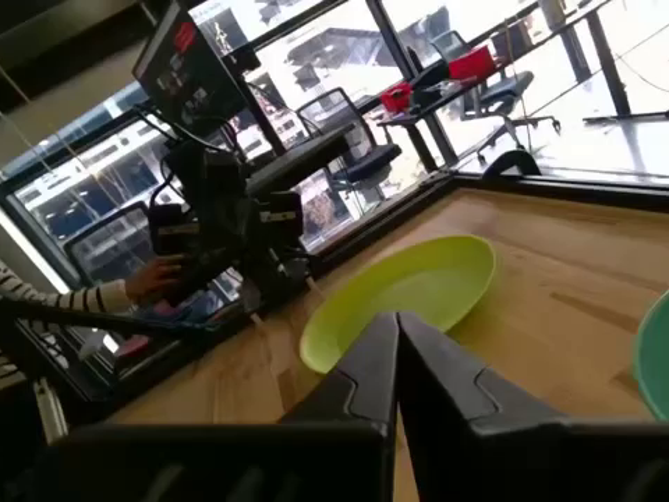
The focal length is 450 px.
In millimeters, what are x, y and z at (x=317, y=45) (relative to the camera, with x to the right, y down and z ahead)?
(-125, -1523, 3360)

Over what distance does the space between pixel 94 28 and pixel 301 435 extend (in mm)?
3681

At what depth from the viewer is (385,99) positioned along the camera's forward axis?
124.60 inches

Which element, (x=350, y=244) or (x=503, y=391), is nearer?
(x=503, y=391)

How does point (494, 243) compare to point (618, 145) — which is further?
point (618, 145)

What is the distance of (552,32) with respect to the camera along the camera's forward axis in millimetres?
2720

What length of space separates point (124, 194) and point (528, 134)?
3333mm

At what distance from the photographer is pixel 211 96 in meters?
1.32

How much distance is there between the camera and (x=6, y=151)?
305.2cm

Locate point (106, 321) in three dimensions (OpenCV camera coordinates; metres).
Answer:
(-0.352, 0.109, 0.716)

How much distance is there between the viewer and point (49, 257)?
10.095ft

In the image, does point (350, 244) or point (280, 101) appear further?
point (280, 101)

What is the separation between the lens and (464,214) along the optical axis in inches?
26.77

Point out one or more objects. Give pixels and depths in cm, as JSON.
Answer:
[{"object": "striped sleeve", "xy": [81, 300], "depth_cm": 71.8}]

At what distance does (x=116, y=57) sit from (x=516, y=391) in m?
3.61

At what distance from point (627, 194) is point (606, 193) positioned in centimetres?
2.7

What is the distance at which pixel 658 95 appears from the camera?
3122 millimetres

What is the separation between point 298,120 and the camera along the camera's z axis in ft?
11.38
